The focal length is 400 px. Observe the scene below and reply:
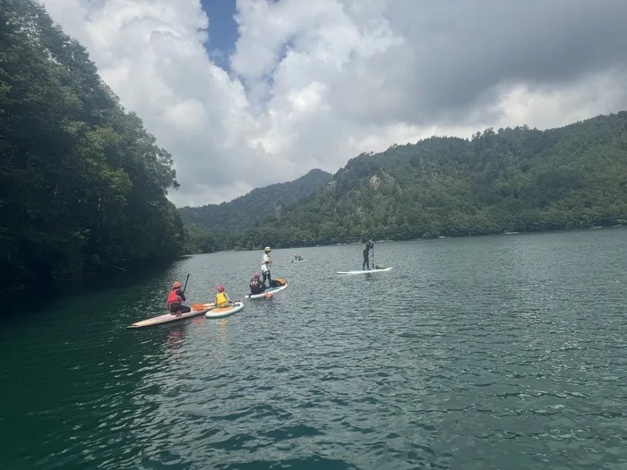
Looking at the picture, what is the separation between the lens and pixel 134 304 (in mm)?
32438

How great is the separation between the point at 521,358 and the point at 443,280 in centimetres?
2227

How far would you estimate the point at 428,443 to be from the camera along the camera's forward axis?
918 cm

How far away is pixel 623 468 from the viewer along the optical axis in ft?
25.6

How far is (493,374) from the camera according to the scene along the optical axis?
13.0m

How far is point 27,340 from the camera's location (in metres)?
21.4

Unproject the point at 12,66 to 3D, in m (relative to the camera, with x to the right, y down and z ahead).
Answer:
(-24.53, -13.74, 32.56)

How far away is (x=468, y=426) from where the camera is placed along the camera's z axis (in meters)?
9.84

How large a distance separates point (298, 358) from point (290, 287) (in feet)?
76.4

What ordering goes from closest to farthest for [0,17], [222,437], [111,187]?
1. [222,437]
2. [0,17]
3. [111,187]

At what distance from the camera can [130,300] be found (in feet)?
115

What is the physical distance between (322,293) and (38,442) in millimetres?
24960

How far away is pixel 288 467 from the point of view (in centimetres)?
863

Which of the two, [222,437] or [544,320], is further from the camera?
[544,320]

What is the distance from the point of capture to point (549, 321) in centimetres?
1923

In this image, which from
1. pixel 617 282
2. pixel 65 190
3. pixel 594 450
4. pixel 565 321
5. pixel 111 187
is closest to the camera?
pixel 594 450

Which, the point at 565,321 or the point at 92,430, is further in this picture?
the point at 565,321

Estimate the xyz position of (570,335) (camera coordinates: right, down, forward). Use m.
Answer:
(10.81, 4.23, 16.81)

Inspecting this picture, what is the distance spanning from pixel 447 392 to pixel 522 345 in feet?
19.1

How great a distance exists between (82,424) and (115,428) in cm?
110

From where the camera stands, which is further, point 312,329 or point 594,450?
point 312,329

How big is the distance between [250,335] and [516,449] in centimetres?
1406

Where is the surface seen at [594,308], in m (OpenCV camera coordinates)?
(14.91, 3.90, 21.19)
